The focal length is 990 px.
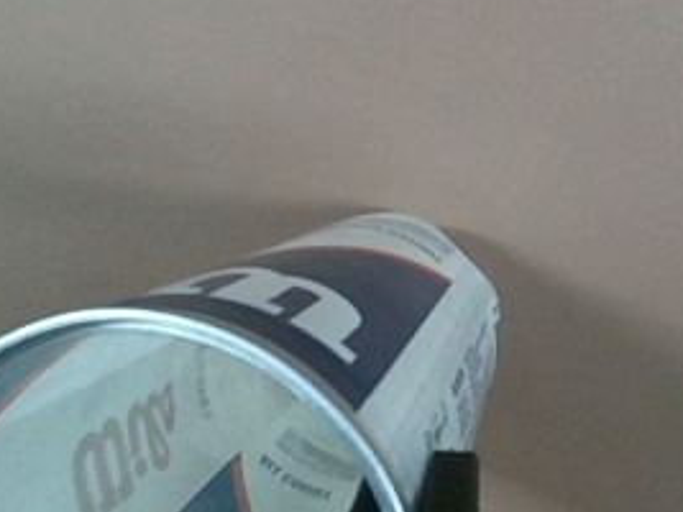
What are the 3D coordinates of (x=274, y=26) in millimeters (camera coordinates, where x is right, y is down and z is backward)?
(-22, -79, -342)

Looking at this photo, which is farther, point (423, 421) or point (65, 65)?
point (65, 65)

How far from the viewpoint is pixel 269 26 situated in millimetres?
342

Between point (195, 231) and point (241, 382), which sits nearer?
point (241, 382)

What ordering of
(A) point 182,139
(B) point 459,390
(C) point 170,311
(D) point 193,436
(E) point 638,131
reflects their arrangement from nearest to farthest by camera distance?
(C) point 170,311 < (B) point 459,390 < (D) point 193,436 < (E) point 638,131 < (A) point 182,139

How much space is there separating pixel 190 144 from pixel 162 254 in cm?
4.1

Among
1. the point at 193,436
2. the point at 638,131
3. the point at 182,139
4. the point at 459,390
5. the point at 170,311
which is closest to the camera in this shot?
the point at 170,311

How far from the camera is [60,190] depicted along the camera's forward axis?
0.37m

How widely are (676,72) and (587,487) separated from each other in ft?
0.49

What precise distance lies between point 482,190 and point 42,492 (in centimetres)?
18.9

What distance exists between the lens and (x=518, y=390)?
34.8 centimetres

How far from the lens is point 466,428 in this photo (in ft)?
0.69

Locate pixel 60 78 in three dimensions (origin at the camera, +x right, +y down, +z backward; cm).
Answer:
(-9.8, -6.3, -36.1)

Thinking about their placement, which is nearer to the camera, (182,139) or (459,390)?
(459,390)

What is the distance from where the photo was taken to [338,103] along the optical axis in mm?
342

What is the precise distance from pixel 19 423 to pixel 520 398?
0.657 ft

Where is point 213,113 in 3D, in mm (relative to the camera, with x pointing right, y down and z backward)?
(-44, -50, -352)

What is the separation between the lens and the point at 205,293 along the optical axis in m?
0.18

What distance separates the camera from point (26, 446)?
0.624ft

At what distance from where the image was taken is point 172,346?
0.24m

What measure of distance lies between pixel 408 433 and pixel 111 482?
76 millimetres

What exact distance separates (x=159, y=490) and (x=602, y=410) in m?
0.18

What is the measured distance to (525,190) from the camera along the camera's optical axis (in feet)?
1.10
